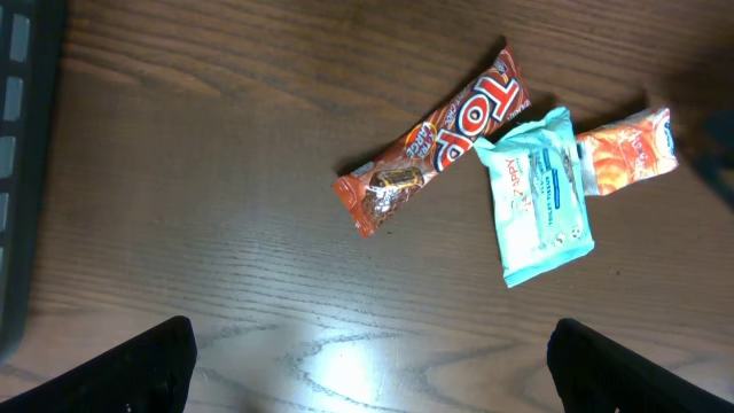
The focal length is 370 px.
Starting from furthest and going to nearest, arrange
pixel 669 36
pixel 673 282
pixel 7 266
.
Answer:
1. pixel 673 282
2. pixel 669 36
3. pixel 7 266

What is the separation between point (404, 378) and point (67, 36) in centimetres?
38.0

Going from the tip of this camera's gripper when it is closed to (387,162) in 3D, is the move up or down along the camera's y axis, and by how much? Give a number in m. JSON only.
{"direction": "up", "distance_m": 0.068}

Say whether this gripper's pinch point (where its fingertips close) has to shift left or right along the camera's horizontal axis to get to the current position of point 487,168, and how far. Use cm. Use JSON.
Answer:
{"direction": "right", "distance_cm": 9.1}

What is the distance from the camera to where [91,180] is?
283mm

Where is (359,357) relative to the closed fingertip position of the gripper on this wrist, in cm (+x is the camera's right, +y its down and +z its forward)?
(-0.8, 9.8, 23.0)

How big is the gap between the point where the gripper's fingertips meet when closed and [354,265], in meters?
0.22

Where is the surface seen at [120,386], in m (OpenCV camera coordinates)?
(-0.047, 0.034, 0.070)

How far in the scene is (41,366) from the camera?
0.30 metres

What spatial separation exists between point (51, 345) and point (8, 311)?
0.145ft

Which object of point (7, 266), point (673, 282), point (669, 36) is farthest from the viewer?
point (673, 282)

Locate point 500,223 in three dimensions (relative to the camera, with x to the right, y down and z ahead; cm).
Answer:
(10.3, 1.3, 29.5)

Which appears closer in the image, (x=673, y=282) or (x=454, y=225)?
(x=454, y=225)

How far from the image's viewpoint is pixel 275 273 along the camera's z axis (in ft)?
1.01

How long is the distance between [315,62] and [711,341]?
452 mm

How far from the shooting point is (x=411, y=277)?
1.049 ft

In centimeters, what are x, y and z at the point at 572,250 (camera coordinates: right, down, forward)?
(16.6, 3.6, 30.4)

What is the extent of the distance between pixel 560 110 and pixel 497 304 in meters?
0.17

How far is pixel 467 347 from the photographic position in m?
0.33

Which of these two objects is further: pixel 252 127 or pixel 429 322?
pixel 429 322

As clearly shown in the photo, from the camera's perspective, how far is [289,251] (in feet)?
1.00

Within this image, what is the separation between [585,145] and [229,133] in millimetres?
279

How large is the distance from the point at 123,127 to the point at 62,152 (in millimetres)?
49

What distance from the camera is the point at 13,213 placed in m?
0.25

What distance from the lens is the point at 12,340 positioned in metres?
0.29

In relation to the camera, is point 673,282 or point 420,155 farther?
point 673,282

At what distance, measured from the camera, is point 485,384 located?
34.2cm
